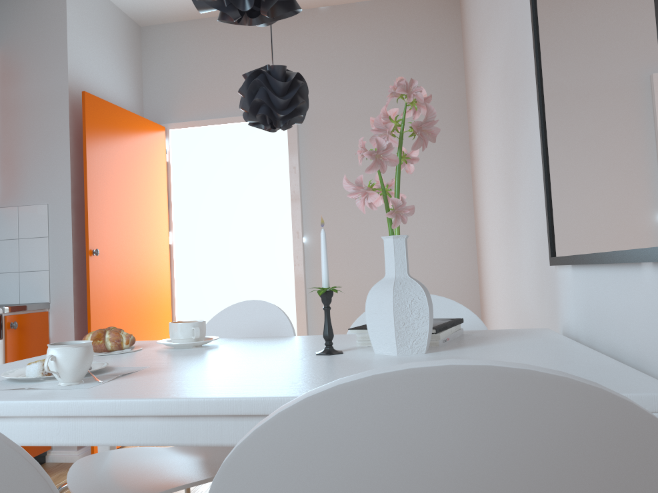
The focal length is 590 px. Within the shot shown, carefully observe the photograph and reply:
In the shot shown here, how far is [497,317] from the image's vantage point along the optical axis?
2910 millimetres

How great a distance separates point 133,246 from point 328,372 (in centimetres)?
287

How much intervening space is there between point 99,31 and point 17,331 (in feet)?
6.24

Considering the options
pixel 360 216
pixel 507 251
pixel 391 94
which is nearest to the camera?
pixel 391 94

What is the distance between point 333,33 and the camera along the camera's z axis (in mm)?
3981

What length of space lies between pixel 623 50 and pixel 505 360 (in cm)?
54

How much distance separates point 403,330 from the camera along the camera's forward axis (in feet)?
3.83

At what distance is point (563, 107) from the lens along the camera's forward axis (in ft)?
4.31

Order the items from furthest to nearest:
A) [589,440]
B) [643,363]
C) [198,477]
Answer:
1. [198,477]
2. [643,363]
3. [589,440]

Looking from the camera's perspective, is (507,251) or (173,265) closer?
(507,251)

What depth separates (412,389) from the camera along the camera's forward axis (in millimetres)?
441

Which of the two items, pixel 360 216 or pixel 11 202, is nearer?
pixel 11 202

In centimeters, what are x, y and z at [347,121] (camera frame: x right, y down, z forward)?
(12, -84, 394)

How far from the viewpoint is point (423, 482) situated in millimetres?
460

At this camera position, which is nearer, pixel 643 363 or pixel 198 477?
pixel 643 363

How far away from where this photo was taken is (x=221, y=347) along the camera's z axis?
57.7 inches

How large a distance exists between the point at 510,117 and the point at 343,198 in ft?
6.21

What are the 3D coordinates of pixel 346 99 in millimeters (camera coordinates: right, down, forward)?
(115, -985, 3947)

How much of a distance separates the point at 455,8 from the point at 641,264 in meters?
3.33

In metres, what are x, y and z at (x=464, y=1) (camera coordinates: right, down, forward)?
(0.81, -1.47, 3.54)

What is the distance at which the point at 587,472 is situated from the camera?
0.46m

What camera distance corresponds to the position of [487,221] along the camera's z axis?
305 centimetres

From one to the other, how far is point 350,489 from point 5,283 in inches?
132
